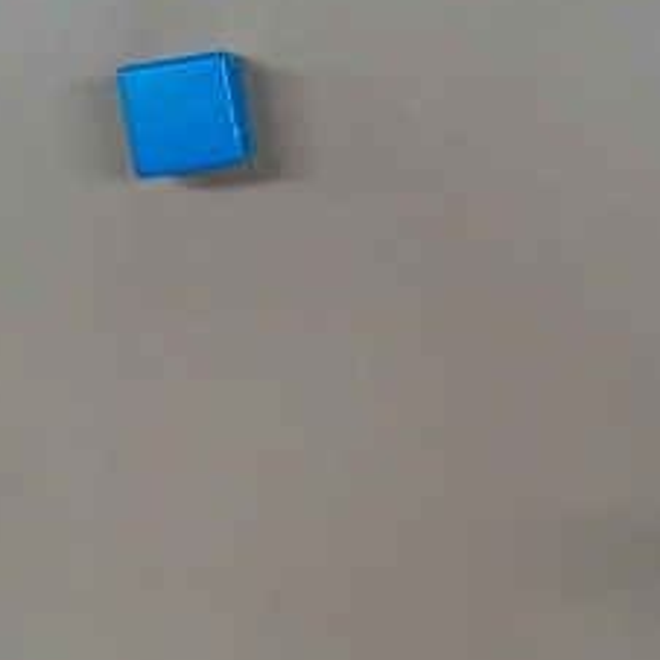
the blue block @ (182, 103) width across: 5.4 centimetres
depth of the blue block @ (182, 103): 50.1 centimetres
